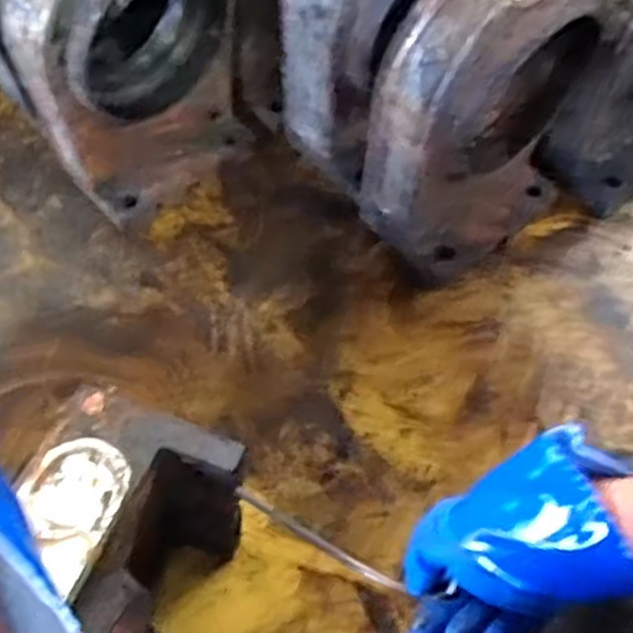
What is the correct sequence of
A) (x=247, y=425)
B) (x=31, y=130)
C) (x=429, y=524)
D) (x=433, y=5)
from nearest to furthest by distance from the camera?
(x=429, y=524) → (x=433, y=5) → (x=247, y=425) → (x=31, y=130)

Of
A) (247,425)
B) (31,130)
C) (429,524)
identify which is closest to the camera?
(429,524)

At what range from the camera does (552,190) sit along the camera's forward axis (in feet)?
3.378

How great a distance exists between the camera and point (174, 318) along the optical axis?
0.905 meters

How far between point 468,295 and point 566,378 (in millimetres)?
142

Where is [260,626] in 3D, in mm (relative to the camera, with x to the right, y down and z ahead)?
(-53, 290, 736)

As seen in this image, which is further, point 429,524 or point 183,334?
point 183,334

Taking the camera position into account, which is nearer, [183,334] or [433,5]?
[433,5]

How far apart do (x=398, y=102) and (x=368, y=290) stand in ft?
0.796

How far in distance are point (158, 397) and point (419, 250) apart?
0.352 metres

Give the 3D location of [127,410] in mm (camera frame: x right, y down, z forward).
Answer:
(-148, 74, 622)

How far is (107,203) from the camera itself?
95.6 cm

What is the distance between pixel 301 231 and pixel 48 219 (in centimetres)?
30.2

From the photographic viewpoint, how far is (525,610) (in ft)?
1.788

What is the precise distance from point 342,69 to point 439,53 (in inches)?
5.49

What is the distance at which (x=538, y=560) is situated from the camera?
499mm

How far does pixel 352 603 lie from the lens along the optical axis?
0.758 m

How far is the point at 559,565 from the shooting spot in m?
0.494

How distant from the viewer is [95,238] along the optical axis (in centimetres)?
95.9

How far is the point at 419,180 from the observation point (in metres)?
0.848

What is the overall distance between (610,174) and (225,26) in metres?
0.497

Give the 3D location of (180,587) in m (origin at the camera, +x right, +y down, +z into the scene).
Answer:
(-0.131, 0.261, 0.755)

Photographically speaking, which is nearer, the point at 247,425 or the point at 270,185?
the point at 247,425
